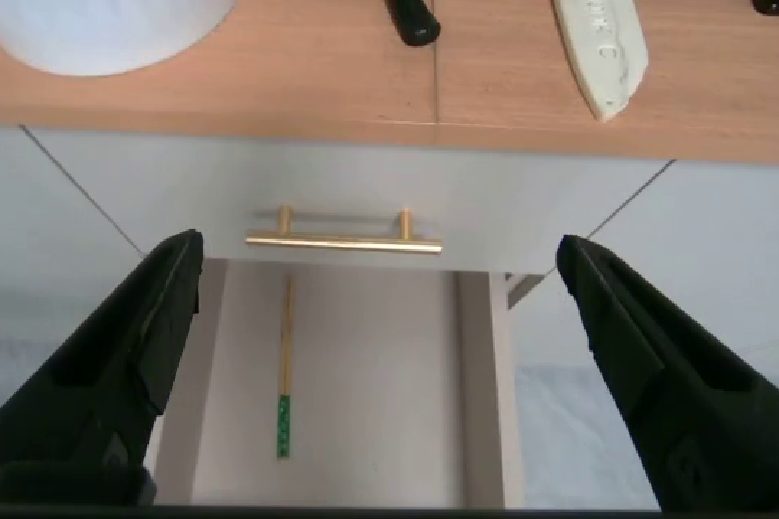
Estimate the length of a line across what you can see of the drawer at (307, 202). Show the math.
Physical span ≈ 40.8 cm
Opposite edges: (85, 191), (607, 218)
Span in the image = √((607 − 85)² + (218 − 191)²) = 523 px
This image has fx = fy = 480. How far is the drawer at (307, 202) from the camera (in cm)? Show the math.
Distance = focal length × physical span / span in the image = 480 × 40.8 / 523 = 37.4 cm
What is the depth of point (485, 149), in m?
0.302
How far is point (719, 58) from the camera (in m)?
0.293
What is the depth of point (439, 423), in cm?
58.1
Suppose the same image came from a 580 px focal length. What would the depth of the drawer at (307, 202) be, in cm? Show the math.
Distance = focal length × physical span / span in the image = 580 × 40.8 / 523 = 45.2 cm
